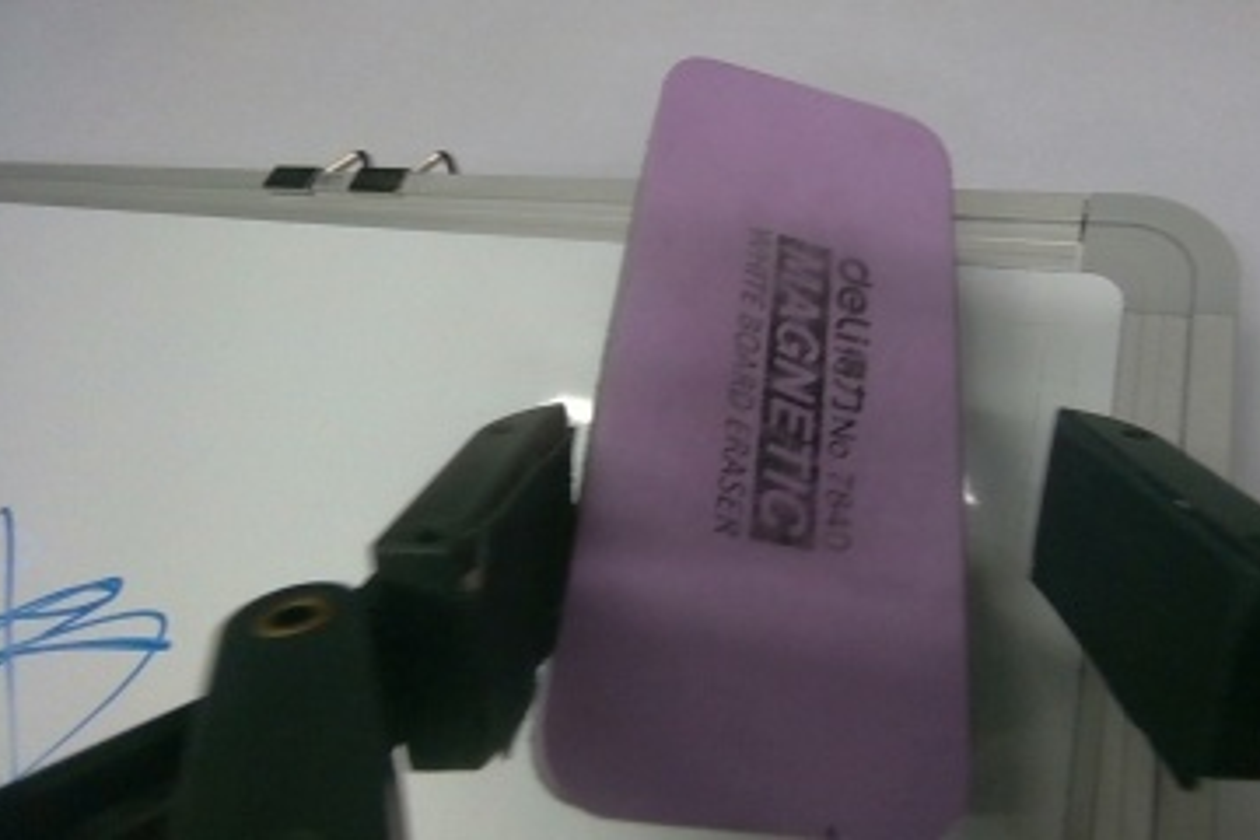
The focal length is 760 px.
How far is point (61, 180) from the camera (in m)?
0.260
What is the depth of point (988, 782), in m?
0.109
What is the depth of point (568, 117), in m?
0.214
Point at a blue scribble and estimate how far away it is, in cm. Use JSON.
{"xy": [54, 624], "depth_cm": 17.3}
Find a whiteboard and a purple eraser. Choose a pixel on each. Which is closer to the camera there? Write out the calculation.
Whiteboard: pixel (250, 369), depth ≈ 19.1 cm
Purple eraser: pixel (761, 691), depth ≈ 7.5 cm
Depths: 7.5 < 19.1
Closer to the camera: purple eraser
